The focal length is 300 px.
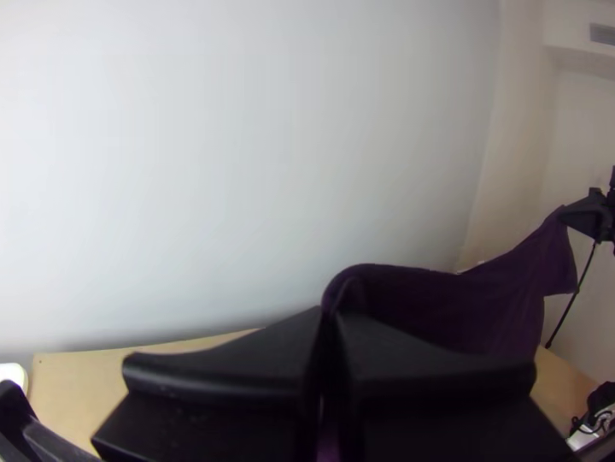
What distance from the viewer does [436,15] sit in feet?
2.284

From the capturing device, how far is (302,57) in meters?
0.587

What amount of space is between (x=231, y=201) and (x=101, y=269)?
343mm

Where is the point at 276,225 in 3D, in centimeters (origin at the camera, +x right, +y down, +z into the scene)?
(-7.6, -1.4, 71.1)

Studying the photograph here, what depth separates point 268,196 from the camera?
26.58 inches

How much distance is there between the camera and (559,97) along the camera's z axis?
1258mm

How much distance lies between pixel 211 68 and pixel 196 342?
57.0 centimetres

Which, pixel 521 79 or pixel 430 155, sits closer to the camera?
pixel 430 155

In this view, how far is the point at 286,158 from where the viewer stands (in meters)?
0.661

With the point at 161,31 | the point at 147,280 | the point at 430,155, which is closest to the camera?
the point at 161,31

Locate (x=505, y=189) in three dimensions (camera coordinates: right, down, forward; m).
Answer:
(0.984, -0.214, 1.224)

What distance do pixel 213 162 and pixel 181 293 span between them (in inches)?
12.52

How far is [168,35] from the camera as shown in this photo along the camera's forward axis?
44.5cm

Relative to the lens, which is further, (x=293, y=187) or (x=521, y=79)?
(x=521, y=79)

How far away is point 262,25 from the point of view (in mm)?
518

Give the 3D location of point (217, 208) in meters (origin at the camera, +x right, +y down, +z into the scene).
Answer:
(-0.198, -0.050, 0.626)

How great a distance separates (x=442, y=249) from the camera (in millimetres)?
1096

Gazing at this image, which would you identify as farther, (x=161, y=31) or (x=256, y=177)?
(x=256, y=177)

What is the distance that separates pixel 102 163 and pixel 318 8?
1.919 ft

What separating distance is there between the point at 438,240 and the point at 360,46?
2.511 feet

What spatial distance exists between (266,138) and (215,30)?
0.890 ft

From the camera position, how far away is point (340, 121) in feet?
2.266

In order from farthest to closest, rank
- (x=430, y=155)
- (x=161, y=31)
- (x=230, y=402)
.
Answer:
(x=430, y=155), (x=161, y=31), (x=230, y=402)
